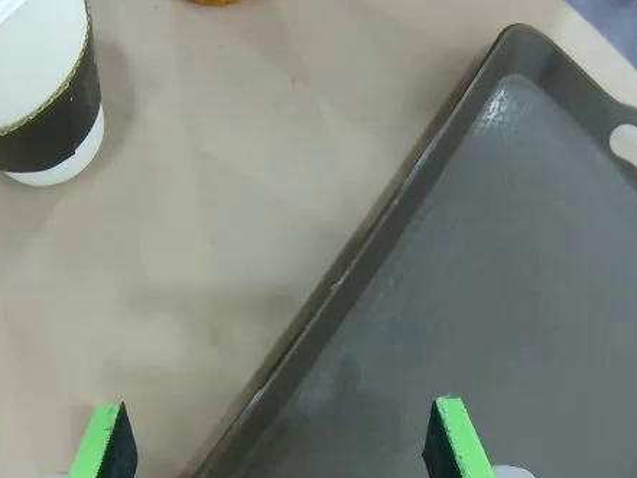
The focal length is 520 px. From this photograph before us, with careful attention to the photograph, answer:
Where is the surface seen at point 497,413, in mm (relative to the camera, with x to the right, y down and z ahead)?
(99, 94, 263)

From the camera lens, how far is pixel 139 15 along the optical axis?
260 millimetres

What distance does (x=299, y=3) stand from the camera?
283 mm

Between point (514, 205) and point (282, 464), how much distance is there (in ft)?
0.624

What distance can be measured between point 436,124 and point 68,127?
0.195 meters

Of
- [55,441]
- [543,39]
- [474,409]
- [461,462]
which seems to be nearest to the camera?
[461,462]

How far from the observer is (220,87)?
0.263 metres

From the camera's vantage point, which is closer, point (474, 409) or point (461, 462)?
point (461, 462)

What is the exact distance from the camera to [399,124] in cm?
28.3

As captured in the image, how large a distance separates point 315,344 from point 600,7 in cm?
205.9

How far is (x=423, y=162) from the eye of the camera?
250 millimetres

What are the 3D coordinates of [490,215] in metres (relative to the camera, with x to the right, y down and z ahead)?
(0.097, -0.014, 0.283)

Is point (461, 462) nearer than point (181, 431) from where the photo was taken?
Yes

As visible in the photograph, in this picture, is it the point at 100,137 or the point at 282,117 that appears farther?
the point at 282,117

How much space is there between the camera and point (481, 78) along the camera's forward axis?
271mm

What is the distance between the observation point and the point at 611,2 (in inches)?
67.71

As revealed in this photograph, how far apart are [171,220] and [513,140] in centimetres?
20.1

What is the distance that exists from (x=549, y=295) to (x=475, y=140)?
0.325ft

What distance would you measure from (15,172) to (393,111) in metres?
0.197

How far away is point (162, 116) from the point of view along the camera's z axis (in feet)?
0.831

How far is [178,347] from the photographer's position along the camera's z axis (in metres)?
0.235

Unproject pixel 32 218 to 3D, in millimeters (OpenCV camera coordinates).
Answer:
(-139, -11, 229)

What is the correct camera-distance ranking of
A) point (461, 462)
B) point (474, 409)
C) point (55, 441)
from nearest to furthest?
point (461, 462)
point (55, 441)
point (474, 409)
